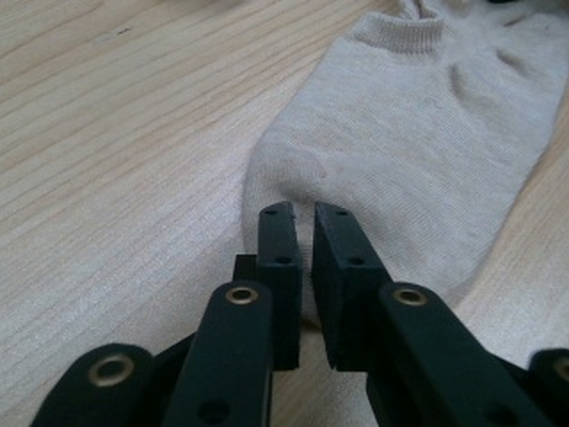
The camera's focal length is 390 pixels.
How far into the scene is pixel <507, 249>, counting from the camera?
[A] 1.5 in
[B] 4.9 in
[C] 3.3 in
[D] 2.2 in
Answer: [B] 4.9 in
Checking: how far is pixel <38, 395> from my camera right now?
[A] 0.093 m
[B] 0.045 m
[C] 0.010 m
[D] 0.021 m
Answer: [A] 0.093 m
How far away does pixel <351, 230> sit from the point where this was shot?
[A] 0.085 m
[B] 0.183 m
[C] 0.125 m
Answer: [A] 0.085 m
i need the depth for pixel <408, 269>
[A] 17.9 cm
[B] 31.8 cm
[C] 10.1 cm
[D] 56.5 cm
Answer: [C] 10.1 cm
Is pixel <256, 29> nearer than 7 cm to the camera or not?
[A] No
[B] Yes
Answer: [A] No
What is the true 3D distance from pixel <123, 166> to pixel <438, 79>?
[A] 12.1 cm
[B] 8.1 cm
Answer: [A] 12.1 cm
